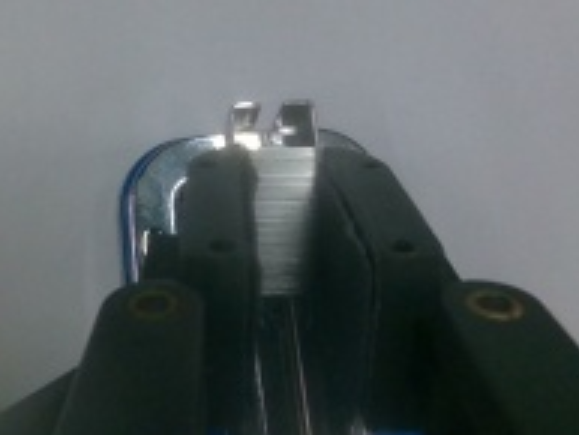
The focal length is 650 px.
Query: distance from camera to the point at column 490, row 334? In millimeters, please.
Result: 67
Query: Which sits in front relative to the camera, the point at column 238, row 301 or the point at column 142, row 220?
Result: point at column 238, row 301
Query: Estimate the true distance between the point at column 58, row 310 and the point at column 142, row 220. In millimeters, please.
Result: 38
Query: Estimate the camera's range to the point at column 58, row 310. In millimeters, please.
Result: 136
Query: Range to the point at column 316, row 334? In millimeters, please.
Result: 93
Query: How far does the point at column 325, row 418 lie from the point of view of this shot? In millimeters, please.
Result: 88
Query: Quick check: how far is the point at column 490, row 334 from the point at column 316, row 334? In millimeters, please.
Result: 31
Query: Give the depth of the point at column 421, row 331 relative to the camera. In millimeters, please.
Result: 76
